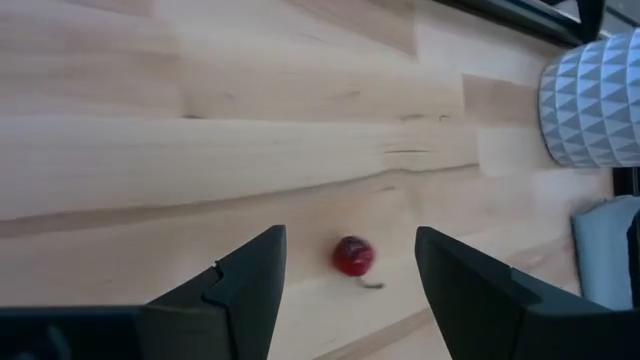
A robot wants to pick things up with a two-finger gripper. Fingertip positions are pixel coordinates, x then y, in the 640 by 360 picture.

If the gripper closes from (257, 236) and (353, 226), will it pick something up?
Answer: No

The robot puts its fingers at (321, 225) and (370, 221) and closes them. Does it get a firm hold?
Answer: No

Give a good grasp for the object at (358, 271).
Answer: [[337, 225], [361, 278]]

